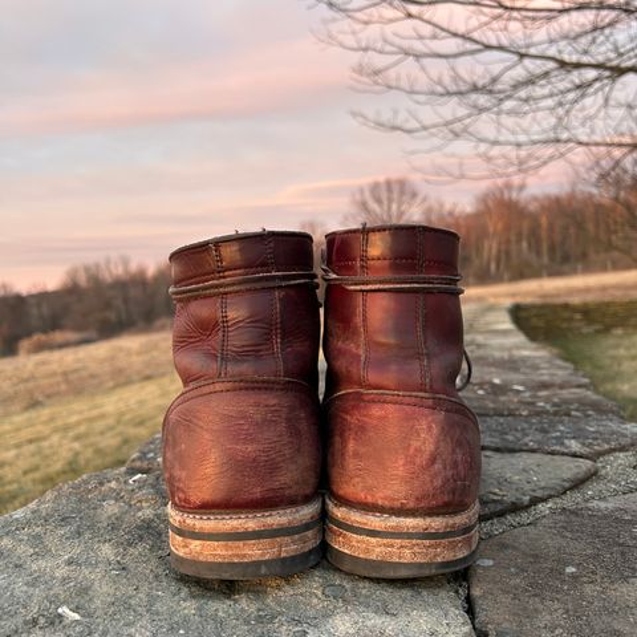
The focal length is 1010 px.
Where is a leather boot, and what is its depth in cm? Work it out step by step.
Pixel: (397, 406)
Edges: (389, 226), (405, 576)
Span in pixels = sqrt((405 - 389)**2 + (576 - 226)**2) = 350 px
Real span ~ 18.5 cm
Depth = focal length * real span / span in pixels = 1010 * 18.5 / 350 = 53.4 cm
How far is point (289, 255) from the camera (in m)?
0.55
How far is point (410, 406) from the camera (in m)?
0.53
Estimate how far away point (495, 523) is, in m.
0.59
